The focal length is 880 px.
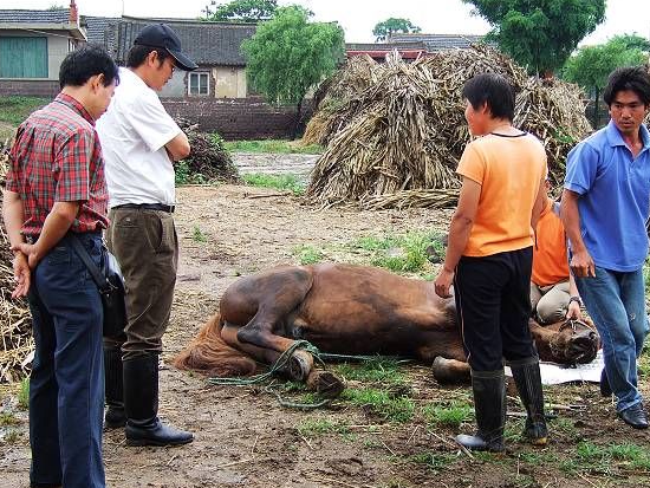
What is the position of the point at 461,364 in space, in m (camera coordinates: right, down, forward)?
(0.83, 0.73, 5.37)

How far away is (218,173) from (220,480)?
15478 millimetres

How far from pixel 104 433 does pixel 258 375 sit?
1.18 meters

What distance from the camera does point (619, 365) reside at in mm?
4611

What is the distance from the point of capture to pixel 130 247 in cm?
428

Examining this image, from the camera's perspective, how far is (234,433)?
4.59 m

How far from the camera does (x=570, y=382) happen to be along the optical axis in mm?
5495

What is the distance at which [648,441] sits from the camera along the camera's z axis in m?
4.48

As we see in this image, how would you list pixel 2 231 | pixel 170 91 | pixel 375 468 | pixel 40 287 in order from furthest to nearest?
1. pixel 170 91
2. pixel 2 231
3. pixel 375 468
4. pixel 40 287

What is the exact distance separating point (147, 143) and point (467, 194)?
1541mm

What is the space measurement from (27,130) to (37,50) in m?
34.9

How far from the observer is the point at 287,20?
118 feet

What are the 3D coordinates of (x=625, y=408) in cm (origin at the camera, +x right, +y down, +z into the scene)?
(160, 87, 469)

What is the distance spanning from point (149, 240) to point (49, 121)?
101 cm

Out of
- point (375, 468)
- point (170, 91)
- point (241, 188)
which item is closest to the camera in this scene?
point (375, 468)

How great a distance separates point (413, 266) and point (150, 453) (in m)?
4.90

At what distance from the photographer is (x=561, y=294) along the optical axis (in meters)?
5.99

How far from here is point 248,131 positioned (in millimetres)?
35027

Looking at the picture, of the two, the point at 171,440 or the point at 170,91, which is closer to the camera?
the point at 171,440

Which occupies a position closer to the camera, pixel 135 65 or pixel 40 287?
pixel 40 287

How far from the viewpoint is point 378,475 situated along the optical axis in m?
4.04

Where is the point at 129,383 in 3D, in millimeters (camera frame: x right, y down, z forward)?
(-962, 685, 4344)

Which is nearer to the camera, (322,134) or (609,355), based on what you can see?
(609,355)
